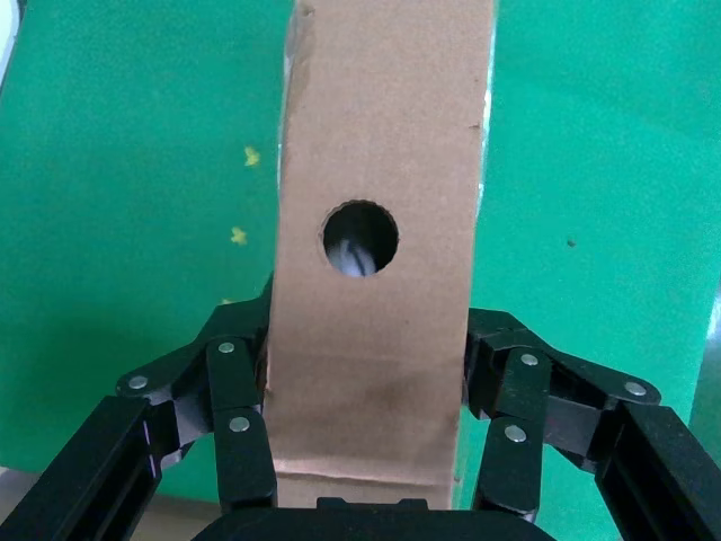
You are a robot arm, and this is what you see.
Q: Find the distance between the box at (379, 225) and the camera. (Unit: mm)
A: The box at (379, 225) appears at a camera distance of 121 mm.
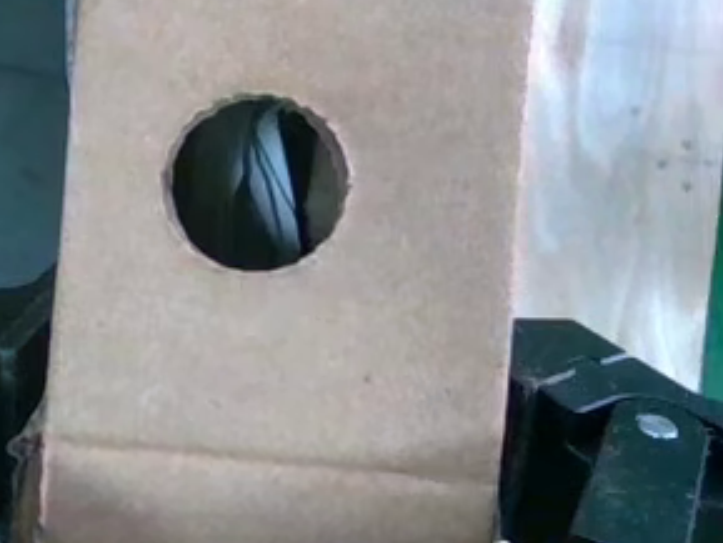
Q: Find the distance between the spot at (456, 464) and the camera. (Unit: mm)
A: The spot at (456, 464) appears at a camera distance of 121 mm.
